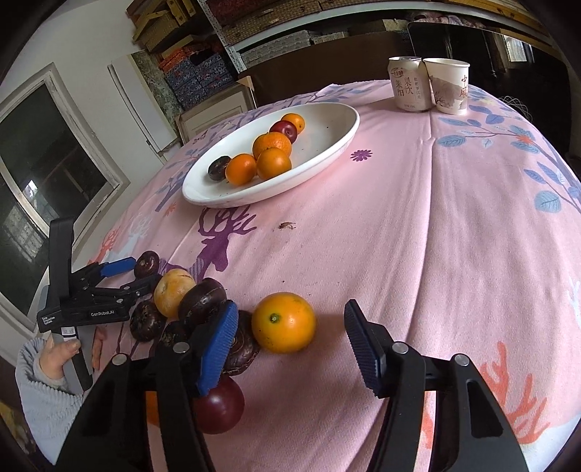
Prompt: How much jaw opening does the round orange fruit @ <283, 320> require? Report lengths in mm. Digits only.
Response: 35

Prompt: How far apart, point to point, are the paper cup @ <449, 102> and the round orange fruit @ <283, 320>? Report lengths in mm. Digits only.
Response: 355

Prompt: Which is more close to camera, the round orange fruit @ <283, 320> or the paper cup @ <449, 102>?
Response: round orange fruit

